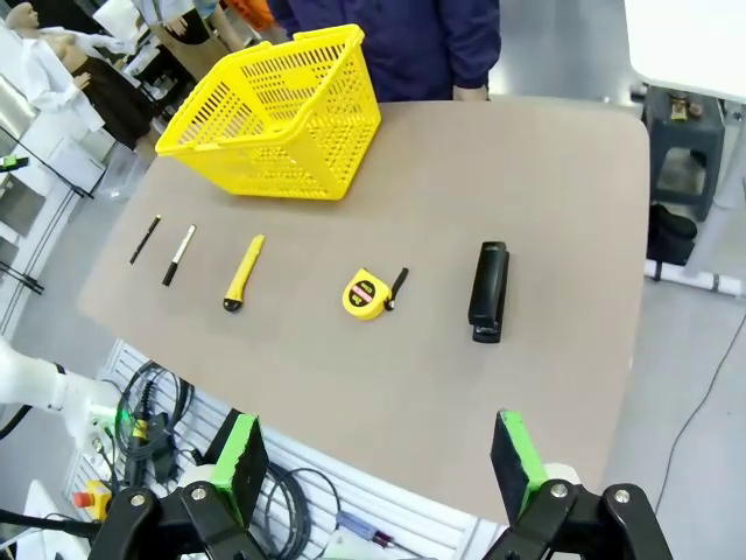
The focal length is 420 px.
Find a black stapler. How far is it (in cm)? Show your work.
Location: (491, 279)
Edges: (482, 342), (494, 242)
Size in the image = √((494 - 482)² + (342 - 242)²) = 101 px
Actual size ≈ 10.2 cm
Distance from the camera = focal length × actual size / size in the image = 420 × 10.2 / 101 = 42.4 cm
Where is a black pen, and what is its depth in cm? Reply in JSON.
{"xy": [156, 218], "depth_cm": 87.8}
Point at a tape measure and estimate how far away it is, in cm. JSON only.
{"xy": [366, 296], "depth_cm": 48.5}
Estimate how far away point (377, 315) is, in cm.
51.2
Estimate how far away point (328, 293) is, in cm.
56.3
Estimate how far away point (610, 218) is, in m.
0.42
